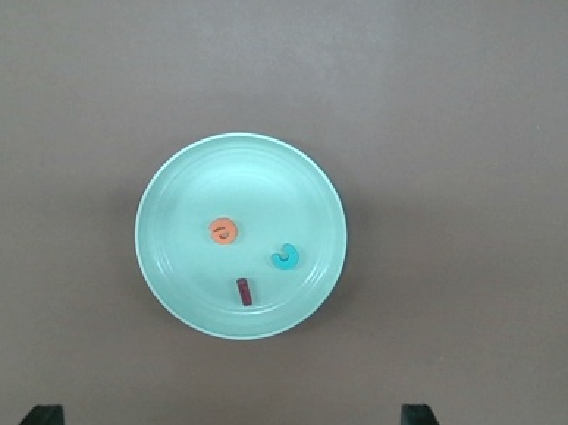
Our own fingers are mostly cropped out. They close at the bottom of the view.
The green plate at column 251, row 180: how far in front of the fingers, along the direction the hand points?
383 mm
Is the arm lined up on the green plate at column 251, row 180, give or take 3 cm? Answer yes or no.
no
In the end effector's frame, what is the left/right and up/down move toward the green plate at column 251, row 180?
left 8 mm / up 50 mm
